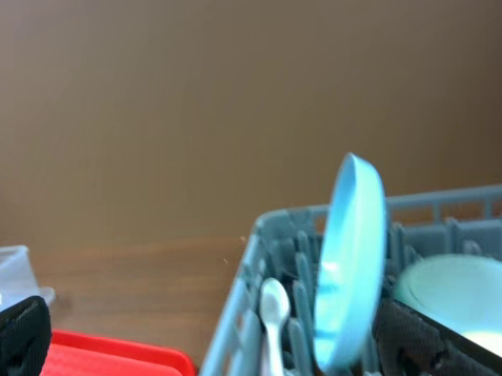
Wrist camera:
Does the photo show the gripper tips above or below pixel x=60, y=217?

In the photo, the gripper tips are below pixel x=60, y=217.

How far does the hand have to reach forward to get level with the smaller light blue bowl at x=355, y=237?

Counting only the direction the gripper points, the smaller light blue bowl at x=355, y=237 is ahead of the jaw tips by 4.8 in.

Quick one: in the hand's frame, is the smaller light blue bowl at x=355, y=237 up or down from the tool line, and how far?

In the end effector's frame, the vertical correction needed to align with the smaller light blue bowl at x=355, y=237 is 2.1 in down.

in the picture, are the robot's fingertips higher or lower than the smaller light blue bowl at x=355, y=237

In the picture, the robot's fingertips appear lower than the smaller light blue bowl at x=355, y=237.

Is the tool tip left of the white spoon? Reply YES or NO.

YES

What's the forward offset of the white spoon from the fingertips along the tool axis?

Along the gripper's pointing direction, the white spoon lies ahead of the fingertips by 8.2 in.

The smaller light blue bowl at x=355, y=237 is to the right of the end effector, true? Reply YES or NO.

YES

